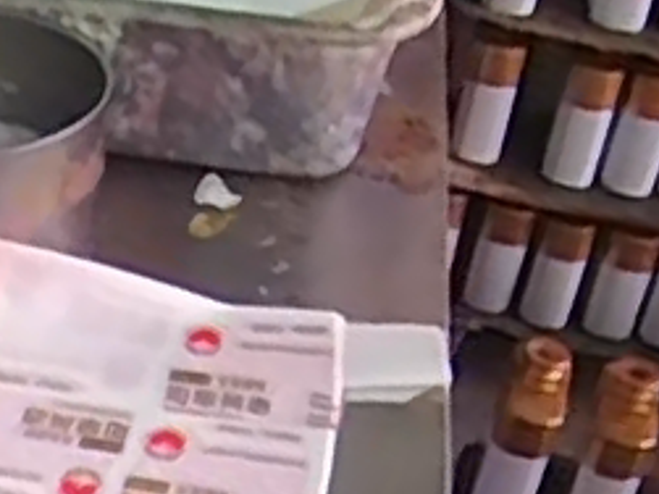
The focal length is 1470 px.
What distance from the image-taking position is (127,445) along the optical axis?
0.582m

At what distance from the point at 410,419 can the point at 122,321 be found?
0.435ft

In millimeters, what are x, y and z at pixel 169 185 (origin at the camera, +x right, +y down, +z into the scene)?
(-82, -32, 753)

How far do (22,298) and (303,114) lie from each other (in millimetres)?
174

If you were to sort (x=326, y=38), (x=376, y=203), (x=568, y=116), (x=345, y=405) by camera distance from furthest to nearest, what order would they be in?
1. (x=568, y=116)
2. (x=376, y=203)
3. (x=326, y=38)
4. (x=345, y=405)

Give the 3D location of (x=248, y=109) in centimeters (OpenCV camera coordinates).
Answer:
(-4.0, -6.8, 72.5)

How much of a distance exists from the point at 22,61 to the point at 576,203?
877 millimetres

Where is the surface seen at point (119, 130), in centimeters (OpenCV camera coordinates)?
(-10.7, -6.0, 74.5)

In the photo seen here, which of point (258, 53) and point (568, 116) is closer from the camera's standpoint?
point (258, 53)

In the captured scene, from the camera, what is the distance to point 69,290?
63.8 cm

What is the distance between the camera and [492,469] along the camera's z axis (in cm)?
126.2

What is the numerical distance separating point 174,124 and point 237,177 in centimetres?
4.3

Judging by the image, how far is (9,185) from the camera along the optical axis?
62.4cm

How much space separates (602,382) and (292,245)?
0.607 metres

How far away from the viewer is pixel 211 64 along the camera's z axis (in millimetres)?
708

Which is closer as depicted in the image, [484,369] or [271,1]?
[271,1]

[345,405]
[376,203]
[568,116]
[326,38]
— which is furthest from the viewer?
[568,116]

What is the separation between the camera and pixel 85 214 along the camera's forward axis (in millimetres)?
646

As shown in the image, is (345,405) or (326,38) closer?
(345,405)

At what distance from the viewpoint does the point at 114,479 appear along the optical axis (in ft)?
1.859

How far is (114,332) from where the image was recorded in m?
0.638

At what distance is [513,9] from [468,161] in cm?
17.7

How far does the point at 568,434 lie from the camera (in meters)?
1.256
